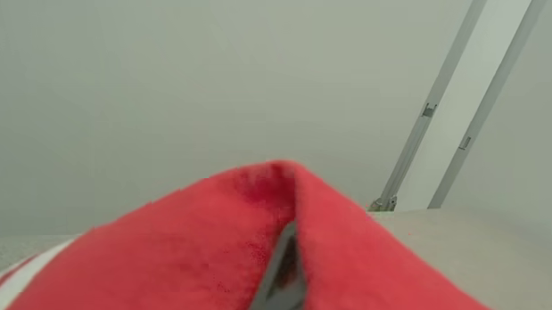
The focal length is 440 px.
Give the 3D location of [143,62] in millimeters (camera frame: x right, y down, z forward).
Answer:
(-176, -121, 621)

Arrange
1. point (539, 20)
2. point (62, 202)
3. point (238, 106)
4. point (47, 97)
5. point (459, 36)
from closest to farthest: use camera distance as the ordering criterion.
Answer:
point (47, 97)
point (62, 202)
point (238, 106)
point (539, 20)
point (459, 36)

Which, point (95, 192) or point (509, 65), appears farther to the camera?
point (509, 65)

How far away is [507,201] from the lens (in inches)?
37.10

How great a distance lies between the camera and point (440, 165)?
1.133 meters

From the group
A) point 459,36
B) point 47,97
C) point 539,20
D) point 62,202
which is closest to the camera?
point 47,97

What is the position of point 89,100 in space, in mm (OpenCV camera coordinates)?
(-239, -68, 598)

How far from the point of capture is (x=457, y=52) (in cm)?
108.7

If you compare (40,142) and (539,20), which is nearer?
(40,142)

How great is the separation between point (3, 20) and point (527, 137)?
94.9 centimetres

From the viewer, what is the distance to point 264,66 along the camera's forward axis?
745 mm

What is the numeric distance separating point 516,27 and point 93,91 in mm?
896

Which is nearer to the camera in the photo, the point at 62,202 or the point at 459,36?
the point at 62,202

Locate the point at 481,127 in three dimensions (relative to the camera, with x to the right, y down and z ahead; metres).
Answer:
(0.495, -0.068, 1.029)

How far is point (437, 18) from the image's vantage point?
3.194 ft

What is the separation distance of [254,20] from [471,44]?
2.087 feet

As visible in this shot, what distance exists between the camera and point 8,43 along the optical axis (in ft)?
1.701

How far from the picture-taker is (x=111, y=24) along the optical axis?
22.62 inches

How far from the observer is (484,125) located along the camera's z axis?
3.326 ft

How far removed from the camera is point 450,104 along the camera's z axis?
111.2 cm

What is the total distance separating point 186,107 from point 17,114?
22.1 centimetres

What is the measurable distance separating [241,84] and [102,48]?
22.1 centimetres

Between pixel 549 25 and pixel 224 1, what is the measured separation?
698mm
